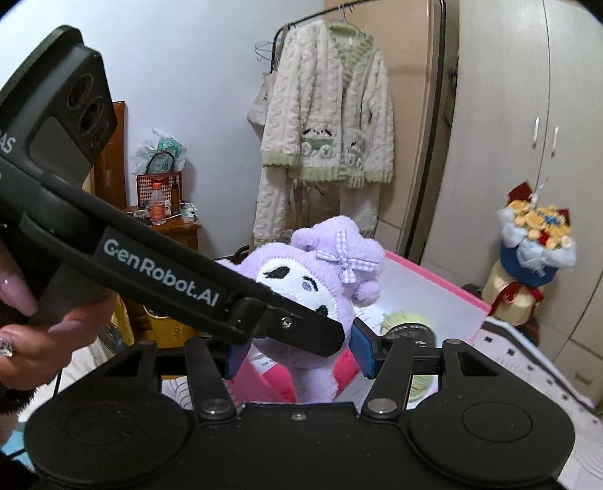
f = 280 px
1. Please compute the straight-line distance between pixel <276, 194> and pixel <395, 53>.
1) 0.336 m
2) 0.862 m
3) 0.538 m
2
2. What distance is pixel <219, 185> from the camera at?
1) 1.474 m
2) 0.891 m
1
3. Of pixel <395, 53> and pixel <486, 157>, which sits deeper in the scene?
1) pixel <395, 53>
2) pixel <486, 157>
1
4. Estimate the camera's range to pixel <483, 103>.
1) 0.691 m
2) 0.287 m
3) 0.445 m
1
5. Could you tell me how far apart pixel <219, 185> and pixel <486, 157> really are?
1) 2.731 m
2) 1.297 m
2
